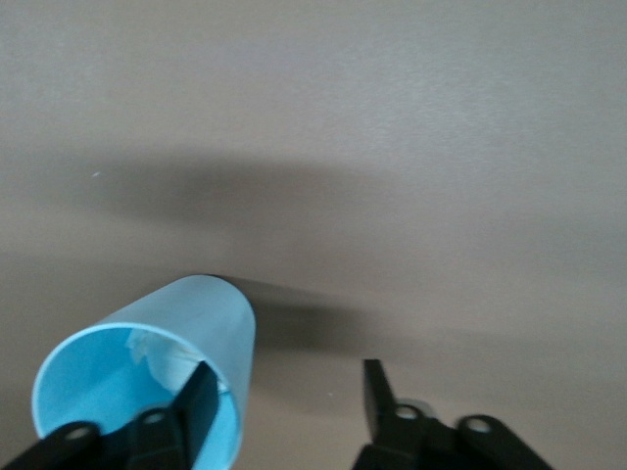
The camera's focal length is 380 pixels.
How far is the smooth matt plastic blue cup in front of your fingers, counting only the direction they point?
Approximately 0.030m.
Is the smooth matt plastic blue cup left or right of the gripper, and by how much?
0.086m to the left.
